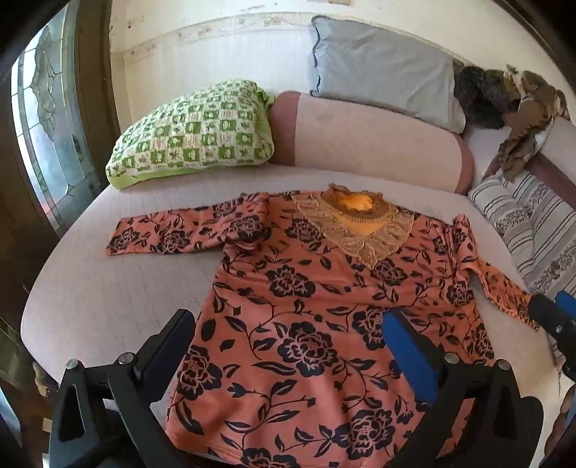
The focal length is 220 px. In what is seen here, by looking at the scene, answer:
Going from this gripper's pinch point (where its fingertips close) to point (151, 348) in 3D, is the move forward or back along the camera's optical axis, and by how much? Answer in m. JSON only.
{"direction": "back", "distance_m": 0.060}

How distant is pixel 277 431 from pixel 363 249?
1.059 feet

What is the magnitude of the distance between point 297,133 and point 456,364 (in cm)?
68.2

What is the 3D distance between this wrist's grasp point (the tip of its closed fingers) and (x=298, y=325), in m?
0.153

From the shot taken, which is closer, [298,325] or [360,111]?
[298,325]

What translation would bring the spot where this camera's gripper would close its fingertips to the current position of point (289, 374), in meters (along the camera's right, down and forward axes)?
(0.002, 0.109, 0.094)

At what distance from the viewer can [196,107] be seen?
46.7cm

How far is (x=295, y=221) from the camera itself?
42.6cm

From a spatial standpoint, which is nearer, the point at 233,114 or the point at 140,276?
the point at 140,276

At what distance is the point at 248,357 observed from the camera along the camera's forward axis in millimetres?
235

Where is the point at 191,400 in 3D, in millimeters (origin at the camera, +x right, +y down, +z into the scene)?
(-104, 164, 183)

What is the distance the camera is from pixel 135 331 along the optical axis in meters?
0.228

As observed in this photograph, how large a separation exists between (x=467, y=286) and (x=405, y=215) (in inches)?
9.02

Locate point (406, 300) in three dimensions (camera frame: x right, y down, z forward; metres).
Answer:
(0.190, 0.085, 0.317)

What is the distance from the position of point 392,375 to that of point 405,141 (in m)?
0.694

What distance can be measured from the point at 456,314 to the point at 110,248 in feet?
2.101

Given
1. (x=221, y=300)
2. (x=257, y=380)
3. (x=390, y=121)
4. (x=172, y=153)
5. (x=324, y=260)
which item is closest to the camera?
(x=257, y=380)

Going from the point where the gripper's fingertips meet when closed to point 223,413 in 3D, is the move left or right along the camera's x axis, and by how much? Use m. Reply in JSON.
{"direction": "left", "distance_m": 0.067}

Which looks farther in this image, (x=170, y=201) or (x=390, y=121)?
(x=390, y=121)

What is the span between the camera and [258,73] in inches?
26.17

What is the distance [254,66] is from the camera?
0.645 metres

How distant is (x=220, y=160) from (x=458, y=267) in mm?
610

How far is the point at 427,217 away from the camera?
0.485 m

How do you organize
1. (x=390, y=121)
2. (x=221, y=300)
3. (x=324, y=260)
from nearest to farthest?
1. (x=221, y=300)
2. (x=324, y=260)
3. (x=390, y=121)

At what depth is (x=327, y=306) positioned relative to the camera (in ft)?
0.976

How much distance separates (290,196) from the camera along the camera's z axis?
485 mm

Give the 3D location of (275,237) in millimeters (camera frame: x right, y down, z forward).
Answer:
(-21, -19, 392)
